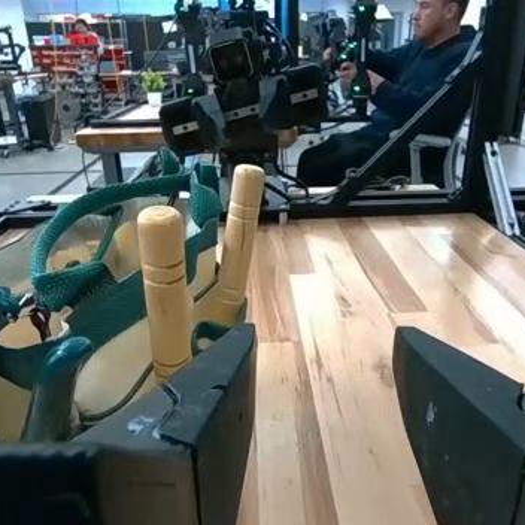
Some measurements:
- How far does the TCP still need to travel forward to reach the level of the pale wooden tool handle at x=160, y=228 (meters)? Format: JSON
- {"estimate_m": 0.078}
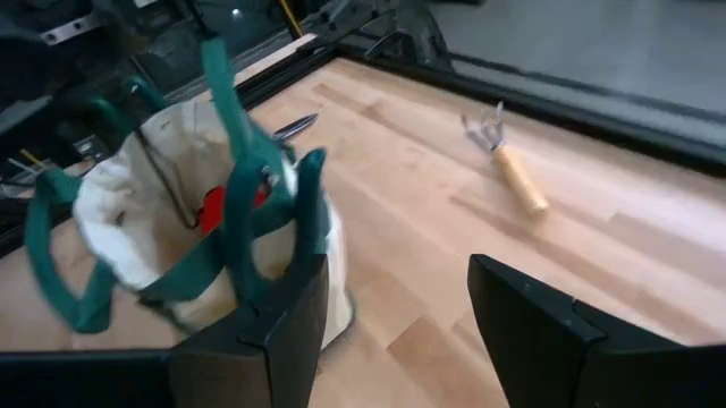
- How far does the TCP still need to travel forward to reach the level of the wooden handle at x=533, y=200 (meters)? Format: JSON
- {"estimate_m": 0.180}
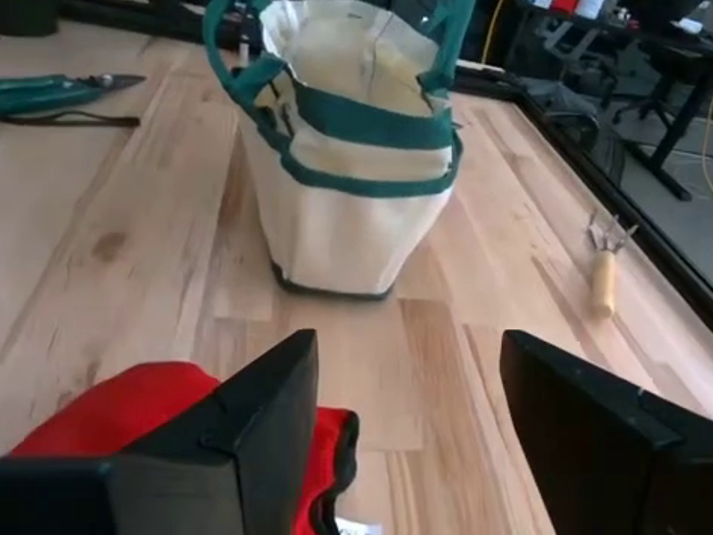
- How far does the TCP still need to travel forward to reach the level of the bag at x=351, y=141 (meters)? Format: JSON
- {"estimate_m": 0.154}
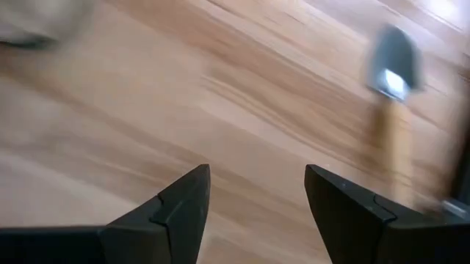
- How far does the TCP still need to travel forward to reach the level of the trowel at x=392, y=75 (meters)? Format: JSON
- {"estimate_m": 0.145}
